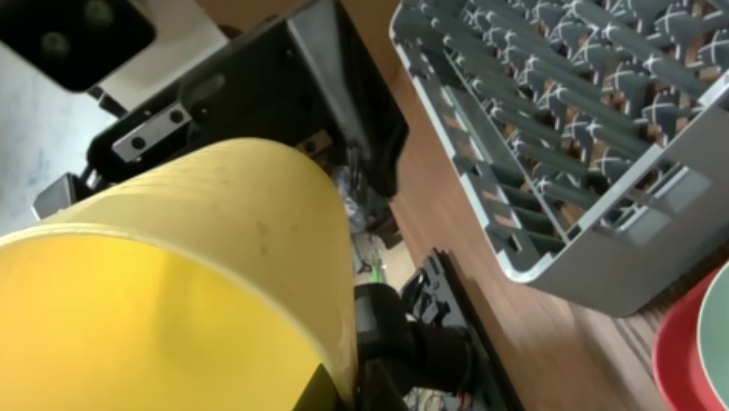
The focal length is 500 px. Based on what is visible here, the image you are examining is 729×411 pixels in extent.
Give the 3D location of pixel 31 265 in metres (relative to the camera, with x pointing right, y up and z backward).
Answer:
(-0.065, -0.012, -0.095)

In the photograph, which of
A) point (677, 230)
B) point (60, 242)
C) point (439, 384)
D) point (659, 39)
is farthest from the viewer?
point (439, 384)

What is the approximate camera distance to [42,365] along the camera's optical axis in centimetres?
10.6

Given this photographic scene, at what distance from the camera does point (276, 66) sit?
0.19 m

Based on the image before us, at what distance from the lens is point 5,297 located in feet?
0.30

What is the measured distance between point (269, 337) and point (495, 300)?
41.9cm

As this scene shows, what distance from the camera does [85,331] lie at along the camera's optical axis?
116 mm

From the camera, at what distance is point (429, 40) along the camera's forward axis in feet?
2.22

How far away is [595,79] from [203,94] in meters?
0.39

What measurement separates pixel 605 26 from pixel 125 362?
476 millimetres

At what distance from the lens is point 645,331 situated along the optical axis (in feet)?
1.22

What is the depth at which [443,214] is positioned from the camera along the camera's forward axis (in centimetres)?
64.3

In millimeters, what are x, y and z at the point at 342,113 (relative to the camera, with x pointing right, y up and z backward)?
(-7, 27, -148)

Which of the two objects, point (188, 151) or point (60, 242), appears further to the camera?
point (188, 151)

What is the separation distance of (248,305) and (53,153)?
232.0cm

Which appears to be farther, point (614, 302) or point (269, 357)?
point (614, 302)

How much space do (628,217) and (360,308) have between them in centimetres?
22.2

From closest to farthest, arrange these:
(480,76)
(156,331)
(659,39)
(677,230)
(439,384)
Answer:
(156,331)
(677,230)
(659,39)
(439,384)
(480,76)

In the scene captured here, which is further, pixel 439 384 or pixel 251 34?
pixel 439 384

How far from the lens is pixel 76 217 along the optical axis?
78mm

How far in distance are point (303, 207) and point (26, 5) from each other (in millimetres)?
113

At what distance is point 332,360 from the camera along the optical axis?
7.9cm

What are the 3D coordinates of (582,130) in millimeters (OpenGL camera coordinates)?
(198, 69, -457)
